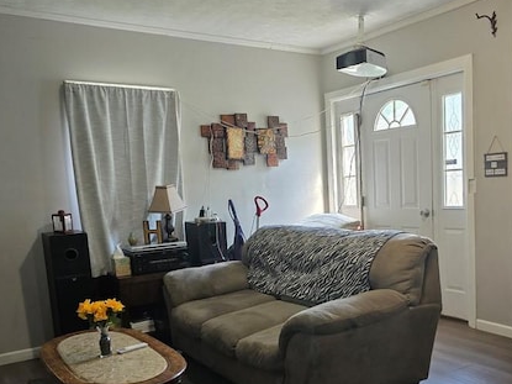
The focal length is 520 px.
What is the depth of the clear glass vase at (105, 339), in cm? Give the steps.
Edge pixels: (103, 325), (106, 356)
Real span ≈ 16.6 cm
Span in the image = √((106 - 103)² + (356 - 325)²) = 31 px
Depth = focal length · real span / span in the image = 520 · 16.6 / 31 = 278.5 cm
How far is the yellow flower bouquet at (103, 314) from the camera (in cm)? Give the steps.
Edge pixels: (76, 312), (124, 310)
Real span ≈ 25.1 cm
Span in the image = √((124 - 76)² + (312 - 310)²) = 48 px
Depth = focal length · real span / span in the image = 520 · 25.1 / 48 = 271.9 cm
